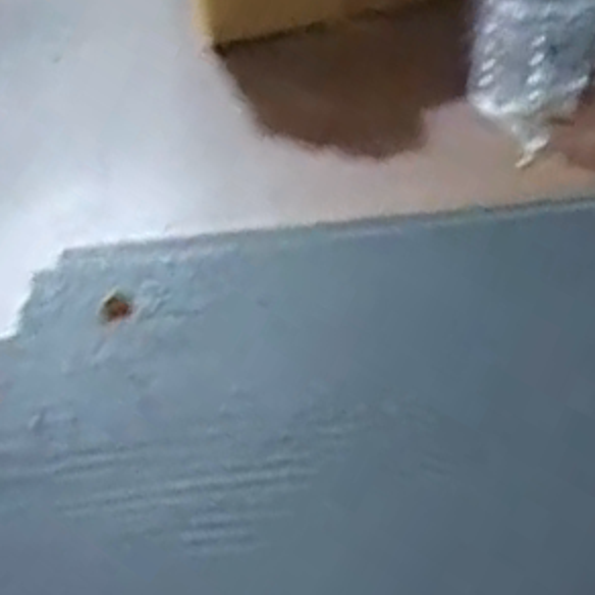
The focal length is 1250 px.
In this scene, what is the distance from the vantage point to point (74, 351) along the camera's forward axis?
19.47 inches

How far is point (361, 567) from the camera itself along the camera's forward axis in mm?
531

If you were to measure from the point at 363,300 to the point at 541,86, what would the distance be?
0.270 m

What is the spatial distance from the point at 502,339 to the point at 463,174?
0.179 m

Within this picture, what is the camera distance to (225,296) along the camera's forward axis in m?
0.498

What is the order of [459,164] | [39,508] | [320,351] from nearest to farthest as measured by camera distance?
[39,508] < [320,351] < [459,164]

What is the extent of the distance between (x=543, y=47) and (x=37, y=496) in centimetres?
40.7

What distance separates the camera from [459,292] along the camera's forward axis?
1.760ft

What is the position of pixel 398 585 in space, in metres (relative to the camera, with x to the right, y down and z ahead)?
(0.042, 0.118, 0.536)

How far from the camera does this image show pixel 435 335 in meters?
0.535

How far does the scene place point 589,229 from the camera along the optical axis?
546 mm

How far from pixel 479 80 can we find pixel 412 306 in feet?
0.814

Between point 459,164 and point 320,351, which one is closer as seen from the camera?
point 320,351

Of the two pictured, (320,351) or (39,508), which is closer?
(39,508)

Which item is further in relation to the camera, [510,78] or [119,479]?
[510,78]

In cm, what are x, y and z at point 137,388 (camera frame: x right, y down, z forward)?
(-6.0, 3.3, 47.5)

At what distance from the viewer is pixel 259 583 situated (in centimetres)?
50.5

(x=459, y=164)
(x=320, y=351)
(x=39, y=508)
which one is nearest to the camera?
(x=39, y=508)

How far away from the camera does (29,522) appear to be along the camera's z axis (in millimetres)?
451

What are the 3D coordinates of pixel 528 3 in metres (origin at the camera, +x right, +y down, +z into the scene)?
(0.132, -0.167, 0.699)

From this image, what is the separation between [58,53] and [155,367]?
35.8 cm

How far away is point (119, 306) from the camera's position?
52.3 centimetres

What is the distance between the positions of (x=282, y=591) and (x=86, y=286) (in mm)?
147
